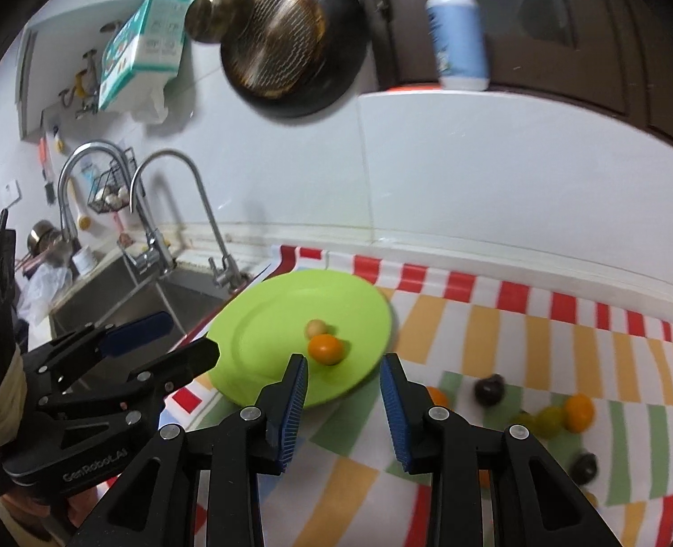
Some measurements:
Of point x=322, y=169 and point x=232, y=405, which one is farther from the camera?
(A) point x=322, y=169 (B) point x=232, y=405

A

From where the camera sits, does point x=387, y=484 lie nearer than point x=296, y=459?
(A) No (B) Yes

B

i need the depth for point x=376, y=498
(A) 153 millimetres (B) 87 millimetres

A

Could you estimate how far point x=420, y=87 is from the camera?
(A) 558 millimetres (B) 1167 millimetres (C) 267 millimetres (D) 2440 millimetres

C

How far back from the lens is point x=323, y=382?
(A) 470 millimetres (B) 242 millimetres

B

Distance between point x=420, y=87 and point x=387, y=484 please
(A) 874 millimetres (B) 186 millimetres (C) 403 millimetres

C

